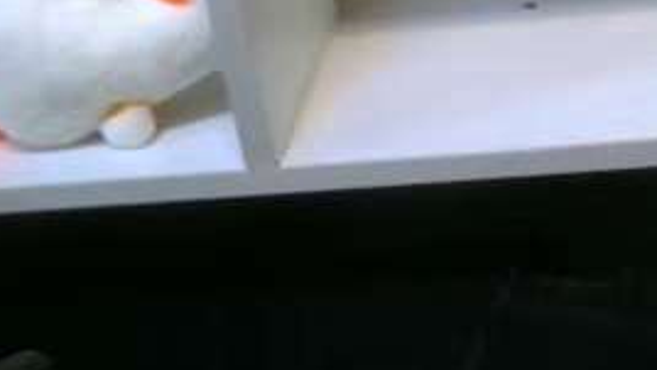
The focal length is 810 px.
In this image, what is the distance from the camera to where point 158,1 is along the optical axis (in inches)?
13.63

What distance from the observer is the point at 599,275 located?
0.360 m

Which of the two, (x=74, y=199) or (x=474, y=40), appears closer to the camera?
(x=74, y=199)

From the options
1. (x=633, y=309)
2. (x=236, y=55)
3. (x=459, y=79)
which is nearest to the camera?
(x=236, y=55)

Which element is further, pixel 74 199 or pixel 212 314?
pixel 212 314

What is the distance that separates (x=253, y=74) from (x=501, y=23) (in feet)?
0.557

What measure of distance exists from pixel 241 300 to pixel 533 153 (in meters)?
0.164

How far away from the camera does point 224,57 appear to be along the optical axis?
303 mm

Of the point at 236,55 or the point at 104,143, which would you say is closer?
the point at 236,55

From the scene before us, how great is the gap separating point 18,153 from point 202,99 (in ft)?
0.267

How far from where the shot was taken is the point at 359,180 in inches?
12.54

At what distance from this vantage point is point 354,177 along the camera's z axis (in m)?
0.318

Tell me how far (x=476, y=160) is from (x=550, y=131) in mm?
33

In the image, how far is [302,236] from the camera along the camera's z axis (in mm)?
427

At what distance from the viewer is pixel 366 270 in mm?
395

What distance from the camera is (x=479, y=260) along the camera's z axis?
0.384m

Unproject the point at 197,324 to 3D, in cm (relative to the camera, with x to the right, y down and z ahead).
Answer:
(-5.8, 6.3, 38.7)

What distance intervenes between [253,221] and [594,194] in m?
0.183

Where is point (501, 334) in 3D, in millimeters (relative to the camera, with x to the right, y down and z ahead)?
(74, 64, 341)

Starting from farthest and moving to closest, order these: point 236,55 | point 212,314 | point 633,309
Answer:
point 212,314
point 633,309
point 236,55

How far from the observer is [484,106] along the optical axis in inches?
13.29

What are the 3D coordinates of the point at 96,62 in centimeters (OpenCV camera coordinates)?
(-9.4, -5.1, 34.6)

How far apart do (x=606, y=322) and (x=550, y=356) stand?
31 millimetres
